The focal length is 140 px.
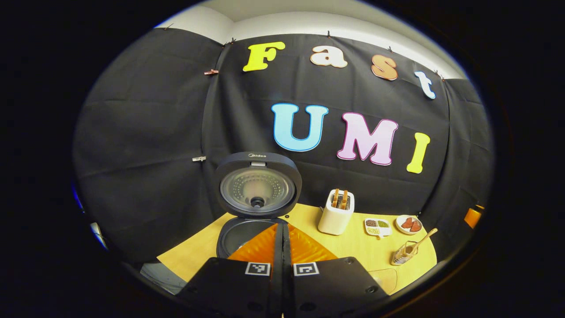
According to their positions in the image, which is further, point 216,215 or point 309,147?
point 216,215

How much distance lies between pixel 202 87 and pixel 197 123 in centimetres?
31.2

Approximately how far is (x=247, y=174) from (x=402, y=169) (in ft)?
2.937

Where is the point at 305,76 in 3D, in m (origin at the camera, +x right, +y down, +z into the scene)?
(0.117, -0.597, 0.723)

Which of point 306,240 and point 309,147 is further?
point 309,147

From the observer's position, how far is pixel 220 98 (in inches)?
34.20

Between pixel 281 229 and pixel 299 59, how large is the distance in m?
1.007

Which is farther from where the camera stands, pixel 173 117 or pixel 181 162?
pixel 181 162

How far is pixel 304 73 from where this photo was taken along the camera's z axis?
0.718 m

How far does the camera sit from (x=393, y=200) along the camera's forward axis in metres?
0.729

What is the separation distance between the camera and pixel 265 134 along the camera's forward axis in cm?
86.6

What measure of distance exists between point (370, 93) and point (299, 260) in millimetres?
925

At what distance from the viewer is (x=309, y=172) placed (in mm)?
840

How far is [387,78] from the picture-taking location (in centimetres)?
57.1

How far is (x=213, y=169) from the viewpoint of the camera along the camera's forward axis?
945 millimetres

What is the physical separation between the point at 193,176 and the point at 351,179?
1.023m

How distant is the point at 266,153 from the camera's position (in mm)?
319

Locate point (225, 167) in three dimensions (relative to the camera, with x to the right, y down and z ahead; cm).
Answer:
(-13.5, 1.4, 29.8)

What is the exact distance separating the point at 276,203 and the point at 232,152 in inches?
25.97

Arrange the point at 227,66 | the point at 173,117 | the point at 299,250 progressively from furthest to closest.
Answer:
the point at 227,66 > the point at 173,117 > the point at 299,250

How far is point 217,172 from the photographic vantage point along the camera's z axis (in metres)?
0.305

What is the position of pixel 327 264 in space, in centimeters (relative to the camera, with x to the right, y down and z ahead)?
(2.6, 7.3, 6.4)

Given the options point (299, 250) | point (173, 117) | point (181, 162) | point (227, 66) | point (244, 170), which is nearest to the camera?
point (299, 250)
